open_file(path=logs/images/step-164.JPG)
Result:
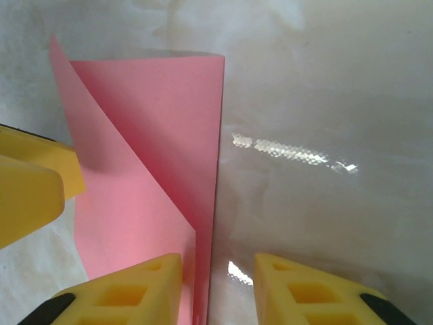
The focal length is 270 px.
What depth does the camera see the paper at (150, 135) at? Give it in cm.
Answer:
11.5 cm
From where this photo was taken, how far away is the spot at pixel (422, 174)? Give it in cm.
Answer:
6.7 cm
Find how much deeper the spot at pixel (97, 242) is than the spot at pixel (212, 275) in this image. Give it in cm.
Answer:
3.7 cm
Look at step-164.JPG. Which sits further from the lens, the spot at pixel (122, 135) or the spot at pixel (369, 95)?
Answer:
the spot at pixel (122, 135)
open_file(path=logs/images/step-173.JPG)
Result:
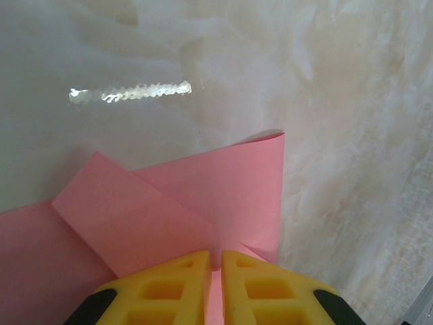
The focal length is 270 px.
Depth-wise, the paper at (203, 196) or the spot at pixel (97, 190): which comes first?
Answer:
the spot at pixel (97, 190)
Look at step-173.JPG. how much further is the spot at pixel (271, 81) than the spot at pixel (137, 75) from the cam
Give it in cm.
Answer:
2.7 cm
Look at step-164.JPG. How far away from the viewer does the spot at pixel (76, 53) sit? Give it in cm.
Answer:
14.2 cm
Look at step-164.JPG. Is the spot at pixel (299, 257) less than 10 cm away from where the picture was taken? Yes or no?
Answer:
yes
